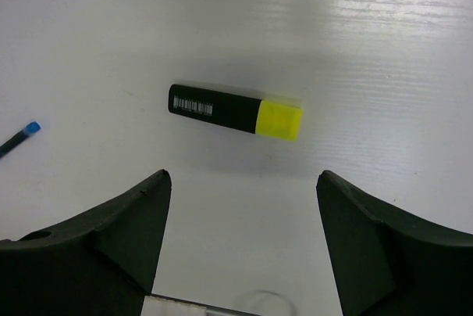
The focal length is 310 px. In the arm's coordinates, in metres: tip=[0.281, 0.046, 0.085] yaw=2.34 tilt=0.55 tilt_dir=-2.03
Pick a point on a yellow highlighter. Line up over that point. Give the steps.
Yellow highlighter: at (254, 116)
Where the gripper would land: (267, 122)
Error right in the picture: about -0.009 m
Error up in the picture: about 0.005 m
Picture right, in the arm's axes = (cos(yaw), sin(yaw)) = (cos(2.34), sin(2.34)) = (-0.696, 0.718)
Picture up, in the arm's axes = (-sin(yaw), cos(yaw)) = (-0.718, -0.696)
Move = error right * picture right + error up * picture up = -0.009 * (-0.696, 0.718) + 0.005 * (-0.718, -0.696) = (0.003, -0.010) m
New position = tip + move = (0.281, 0.046) + (0.003, -0.010) = (0.284, 0.036) m
Distance to move = sqrt(0.003^2 + (-0.010)^2) = 0.010 m
Lined up before the move (within 0.02 m)? 0.010 < 0.02, so yes
